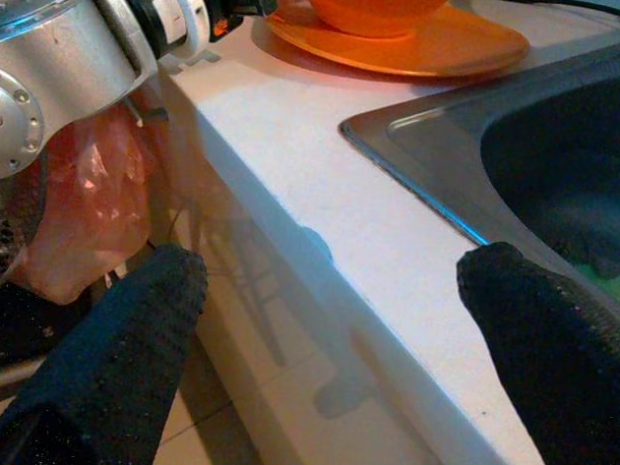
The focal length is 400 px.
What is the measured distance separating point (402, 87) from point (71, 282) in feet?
1.359

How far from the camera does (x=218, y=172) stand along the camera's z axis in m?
0.260

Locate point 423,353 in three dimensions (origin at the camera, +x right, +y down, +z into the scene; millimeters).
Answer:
(42, 45, 148)

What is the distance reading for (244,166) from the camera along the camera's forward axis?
0.224 m

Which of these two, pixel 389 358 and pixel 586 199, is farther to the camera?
pixel 586 199

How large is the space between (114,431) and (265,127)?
209mm

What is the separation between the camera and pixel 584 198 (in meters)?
0.425

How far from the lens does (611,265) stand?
37.7 cm

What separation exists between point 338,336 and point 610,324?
0.458 ft

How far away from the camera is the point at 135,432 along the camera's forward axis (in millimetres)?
66

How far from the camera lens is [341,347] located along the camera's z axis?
195mm

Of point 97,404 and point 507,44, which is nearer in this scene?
point 97,404

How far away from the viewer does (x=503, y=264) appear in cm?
8.7

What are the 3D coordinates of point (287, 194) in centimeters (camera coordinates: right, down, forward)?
(-1.2, -2.0, 20.6)

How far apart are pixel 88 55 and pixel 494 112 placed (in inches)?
9.87

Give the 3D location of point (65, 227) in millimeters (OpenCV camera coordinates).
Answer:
(-266, -6, 425)

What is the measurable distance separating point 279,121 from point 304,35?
4.44 inches

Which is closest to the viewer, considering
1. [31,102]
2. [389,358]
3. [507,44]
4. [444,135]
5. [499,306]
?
[499,306]

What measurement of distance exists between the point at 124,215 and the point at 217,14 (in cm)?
28.2

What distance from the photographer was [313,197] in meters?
0.204

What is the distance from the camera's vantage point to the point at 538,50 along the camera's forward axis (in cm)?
36.5

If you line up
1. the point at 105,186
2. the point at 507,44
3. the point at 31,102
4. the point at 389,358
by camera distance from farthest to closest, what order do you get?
the point at 105,186 → the point at 507,44 → the point at 31,102 → the point at 389,358

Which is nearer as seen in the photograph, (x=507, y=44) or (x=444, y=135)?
(x=444, y=135)
